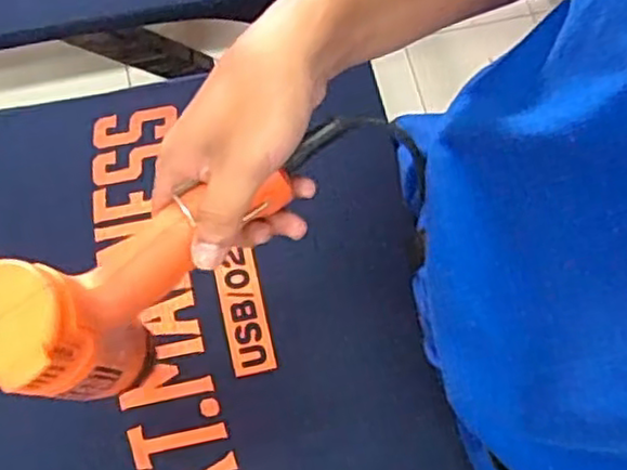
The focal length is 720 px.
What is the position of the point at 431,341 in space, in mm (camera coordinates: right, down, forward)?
(81, 74, 503)

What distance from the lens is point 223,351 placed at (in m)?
0.565

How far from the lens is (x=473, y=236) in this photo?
0.428m

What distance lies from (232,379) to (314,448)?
0.082m

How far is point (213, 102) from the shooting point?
34.4 centimetres

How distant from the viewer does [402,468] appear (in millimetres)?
540

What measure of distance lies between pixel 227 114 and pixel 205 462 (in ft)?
1.012

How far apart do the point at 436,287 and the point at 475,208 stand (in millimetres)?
78

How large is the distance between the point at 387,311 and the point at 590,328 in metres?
0.245

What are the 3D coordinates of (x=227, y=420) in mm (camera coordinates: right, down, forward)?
(-66, 143, 550)

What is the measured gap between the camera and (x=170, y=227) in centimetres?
36.9

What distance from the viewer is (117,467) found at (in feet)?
1.744

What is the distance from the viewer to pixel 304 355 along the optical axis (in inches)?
22.20

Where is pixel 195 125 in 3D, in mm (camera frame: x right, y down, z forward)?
(-58, -53, 354)

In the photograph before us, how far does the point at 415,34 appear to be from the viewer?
0.411m

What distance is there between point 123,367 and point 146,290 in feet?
0.215

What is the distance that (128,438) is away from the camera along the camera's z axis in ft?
1.765

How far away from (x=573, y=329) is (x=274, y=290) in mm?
278
